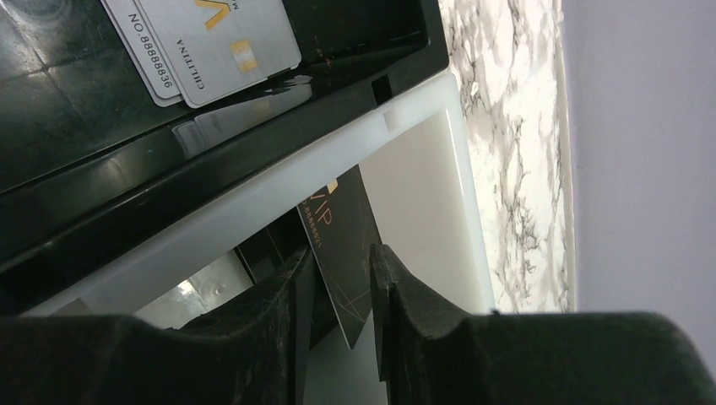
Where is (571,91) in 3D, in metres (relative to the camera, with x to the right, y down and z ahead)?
(0.227, -0.123, 0.392)

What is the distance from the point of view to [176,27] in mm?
128

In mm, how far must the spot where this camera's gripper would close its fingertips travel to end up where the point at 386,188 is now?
37

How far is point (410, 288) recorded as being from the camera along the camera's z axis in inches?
3.78

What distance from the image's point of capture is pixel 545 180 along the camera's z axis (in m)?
0.384

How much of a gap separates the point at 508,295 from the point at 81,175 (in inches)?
14.19

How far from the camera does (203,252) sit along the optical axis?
0.255ft

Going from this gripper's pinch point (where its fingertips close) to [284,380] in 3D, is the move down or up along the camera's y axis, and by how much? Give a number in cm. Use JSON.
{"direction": "down", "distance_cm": 2.6}

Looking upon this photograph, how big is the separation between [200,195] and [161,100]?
77 millimetres

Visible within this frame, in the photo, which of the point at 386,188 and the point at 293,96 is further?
the point at 386,188

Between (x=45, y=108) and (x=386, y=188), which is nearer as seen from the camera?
(x=45, y=108)

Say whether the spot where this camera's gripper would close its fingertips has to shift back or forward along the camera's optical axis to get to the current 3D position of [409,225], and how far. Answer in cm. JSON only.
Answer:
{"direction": "forward", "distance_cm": 2.3}

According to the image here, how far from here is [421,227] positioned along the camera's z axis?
16.6 cm

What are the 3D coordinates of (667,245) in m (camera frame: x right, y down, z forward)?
(0.352, 0.046, 0.415)

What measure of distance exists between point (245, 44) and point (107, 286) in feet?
0.364

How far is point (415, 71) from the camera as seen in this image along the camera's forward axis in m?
0.115

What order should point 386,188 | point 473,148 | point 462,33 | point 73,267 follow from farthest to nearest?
1. point 473,148
2. point 462,33
3. point 386,188
4. point 73,267

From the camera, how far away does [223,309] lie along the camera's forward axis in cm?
8.2

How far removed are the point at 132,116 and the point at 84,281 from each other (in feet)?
0.277

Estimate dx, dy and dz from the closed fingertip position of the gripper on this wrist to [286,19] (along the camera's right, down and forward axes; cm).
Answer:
(-2.5, -9.7, 0.5)

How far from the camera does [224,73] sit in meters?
0.141

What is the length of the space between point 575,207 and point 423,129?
0.409 meters

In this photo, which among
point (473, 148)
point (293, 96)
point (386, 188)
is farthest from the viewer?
point (473, 148)

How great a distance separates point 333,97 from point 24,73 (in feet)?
0.316

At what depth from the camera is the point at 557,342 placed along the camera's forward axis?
0.105 feet

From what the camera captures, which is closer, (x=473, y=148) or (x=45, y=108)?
(x=45, y=108)

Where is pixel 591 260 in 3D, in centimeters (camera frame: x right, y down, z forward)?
(31.3, 7.5, 49.2)
